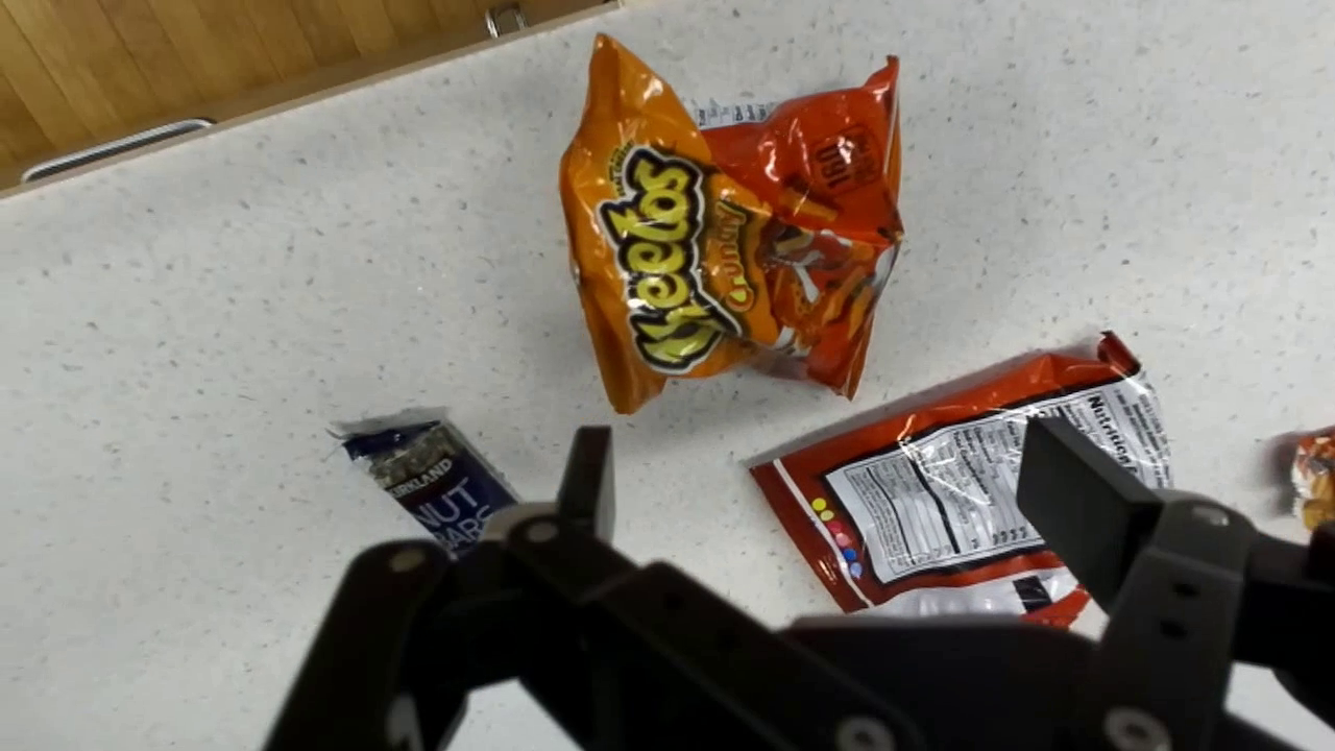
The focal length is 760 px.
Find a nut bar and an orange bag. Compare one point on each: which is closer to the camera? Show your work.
Nut bar: at (436, 481), depth ≈ 28.8 cm
Orange bag: at (725, 245), depth ≈ 21.4 cm
Comparison: 21.4 < 28.8
Closer: orange bag
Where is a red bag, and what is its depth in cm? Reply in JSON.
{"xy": [943, 489], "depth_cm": 28.7}
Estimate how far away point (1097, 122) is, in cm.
24.7
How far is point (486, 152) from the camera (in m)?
0.24
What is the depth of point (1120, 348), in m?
0.27
